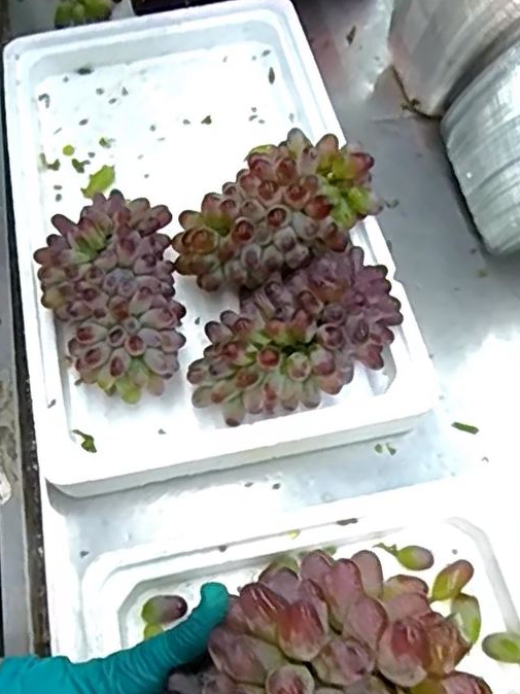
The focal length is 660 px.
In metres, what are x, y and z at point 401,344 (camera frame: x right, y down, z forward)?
(0.109, -0.002, 0.530)

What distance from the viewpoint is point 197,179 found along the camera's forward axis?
65.3 cm

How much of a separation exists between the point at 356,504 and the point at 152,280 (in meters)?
0.219

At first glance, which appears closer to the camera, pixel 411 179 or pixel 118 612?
pixel 118 612

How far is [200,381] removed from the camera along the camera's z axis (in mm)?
489

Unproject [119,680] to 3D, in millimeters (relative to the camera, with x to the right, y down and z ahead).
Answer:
(-69, 162, 316)

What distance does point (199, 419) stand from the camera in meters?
0.522

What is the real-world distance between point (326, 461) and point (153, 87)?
0.438 m

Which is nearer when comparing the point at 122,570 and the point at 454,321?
the point at 122,570

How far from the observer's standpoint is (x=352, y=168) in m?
0.539

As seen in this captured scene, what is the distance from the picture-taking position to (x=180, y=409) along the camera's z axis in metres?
0.525

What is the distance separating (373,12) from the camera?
76.7 cm

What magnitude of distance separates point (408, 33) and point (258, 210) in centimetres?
28.4

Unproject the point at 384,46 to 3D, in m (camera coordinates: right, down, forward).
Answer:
(0.138, -0.340, 0.760)

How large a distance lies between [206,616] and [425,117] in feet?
1.942

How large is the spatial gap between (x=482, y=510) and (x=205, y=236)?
28.1 centimetres

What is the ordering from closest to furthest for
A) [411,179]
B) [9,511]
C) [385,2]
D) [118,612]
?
[118,612]
[9,511]
[411,179]
[385,2]

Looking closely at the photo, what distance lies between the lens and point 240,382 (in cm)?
47.4

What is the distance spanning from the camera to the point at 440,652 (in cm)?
26.7

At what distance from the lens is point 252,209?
51.8 centimetres

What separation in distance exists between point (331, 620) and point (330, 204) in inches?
12.45

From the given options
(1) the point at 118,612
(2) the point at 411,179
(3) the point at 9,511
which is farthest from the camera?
(2) the point at 411,179
